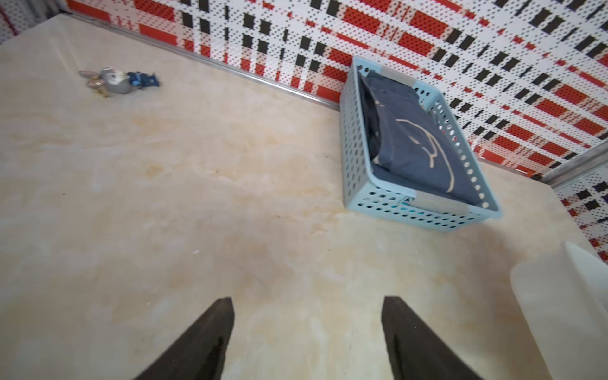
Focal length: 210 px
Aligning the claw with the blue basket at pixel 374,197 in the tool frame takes 9 centimeters right and 5 centimeters down.
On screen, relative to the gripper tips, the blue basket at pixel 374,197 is higher.
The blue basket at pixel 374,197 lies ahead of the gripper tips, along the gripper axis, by 18 centimeters.
